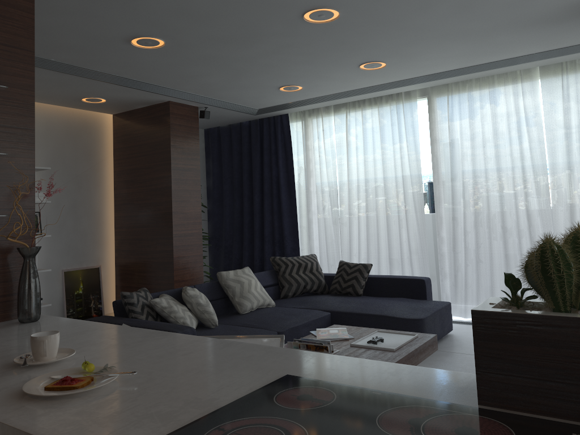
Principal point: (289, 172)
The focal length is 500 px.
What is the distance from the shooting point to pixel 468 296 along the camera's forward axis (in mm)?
5313

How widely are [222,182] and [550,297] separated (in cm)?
653

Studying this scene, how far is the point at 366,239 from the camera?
19.8 ft

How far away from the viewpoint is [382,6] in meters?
3.34

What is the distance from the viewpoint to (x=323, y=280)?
5.51 m

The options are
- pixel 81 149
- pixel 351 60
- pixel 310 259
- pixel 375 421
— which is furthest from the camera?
pixel 81 149

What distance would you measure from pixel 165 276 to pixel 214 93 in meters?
2.11

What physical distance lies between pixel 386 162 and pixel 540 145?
1.66 meters

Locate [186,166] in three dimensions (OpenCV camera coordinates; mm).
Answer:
(-1206, -70, 5806)

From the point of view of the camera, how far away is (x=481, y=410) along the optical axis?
3.44ft

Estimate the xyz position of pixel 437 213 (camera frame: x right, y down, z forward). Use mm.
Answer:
(1671, 464, 5667)

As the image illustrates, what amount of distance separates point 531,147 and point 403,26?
7.21ft

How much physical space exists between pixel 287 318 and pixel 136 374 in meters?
2.96

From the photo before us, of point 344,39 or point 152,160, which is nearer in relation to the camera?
point 344,39

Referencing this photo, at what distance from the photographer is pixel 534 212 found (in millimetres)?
5011

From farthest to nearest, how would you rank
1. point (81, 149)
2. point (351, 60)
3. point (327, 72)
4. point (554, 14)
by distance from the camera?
1. point (81, 149)
2. point (327, 72)
3. point (351, 60)
4. point (554, 14)

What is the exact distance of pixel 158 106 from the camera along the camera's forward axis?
228 inches

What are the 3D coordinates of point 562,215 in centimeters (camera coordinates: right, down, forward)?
(265, 42, 487)

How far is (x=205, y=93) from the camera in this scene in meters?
5.44

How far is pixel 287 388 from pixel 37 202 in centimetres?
475

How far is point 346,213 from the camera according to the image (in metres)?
6.28

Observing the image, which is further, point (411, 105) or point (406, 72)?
point (411, 105)

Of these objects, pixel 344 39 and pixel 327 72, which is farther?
pixel 327 72
